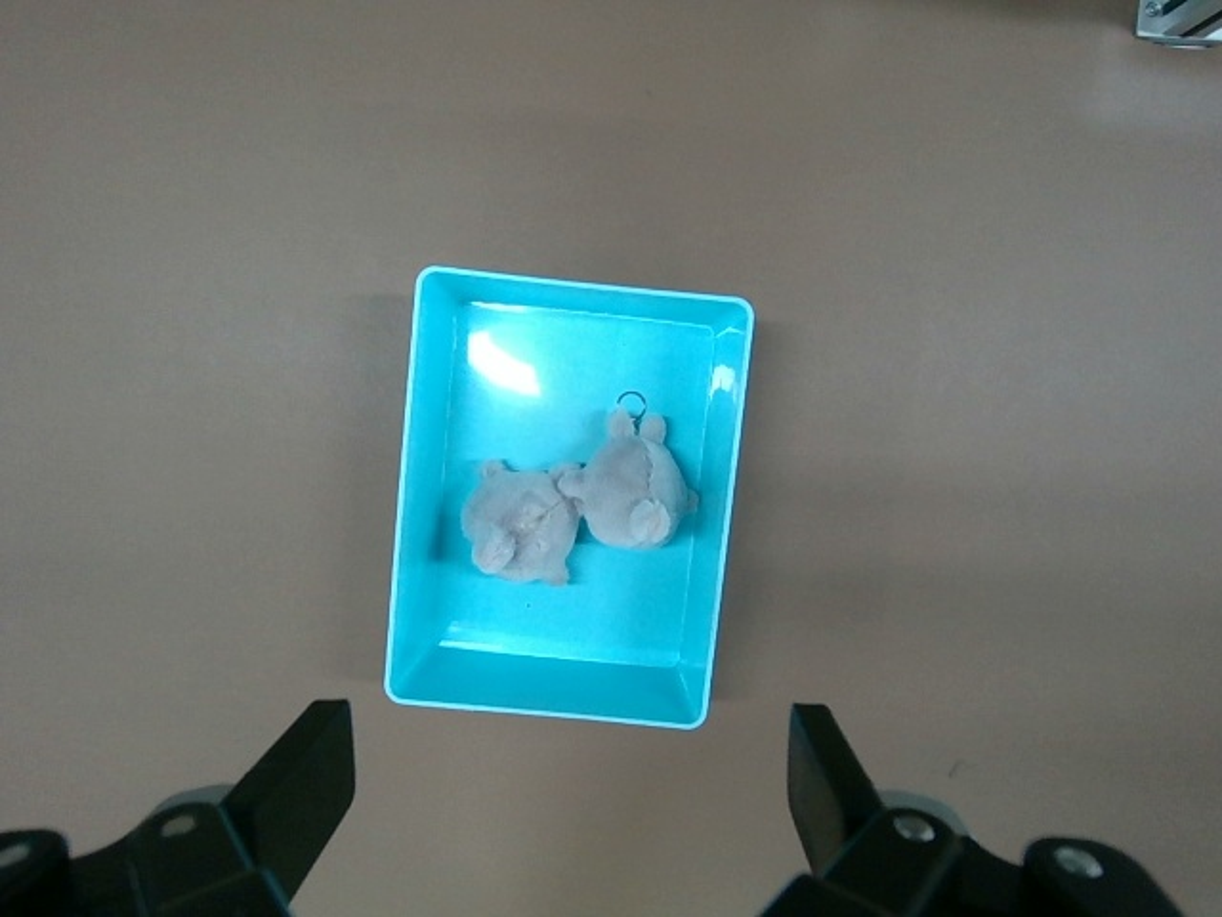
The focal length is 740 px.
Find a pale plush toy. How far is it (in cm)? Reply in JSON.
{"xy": [520, 524], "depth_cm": 57.2}
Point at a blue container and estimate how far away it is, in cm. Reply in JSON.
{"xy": [524, 362], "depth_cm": 62.9}
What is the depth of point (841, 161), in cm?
62.3
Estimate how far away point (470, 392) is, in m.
0.63
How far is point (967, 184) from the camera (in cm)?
62.8
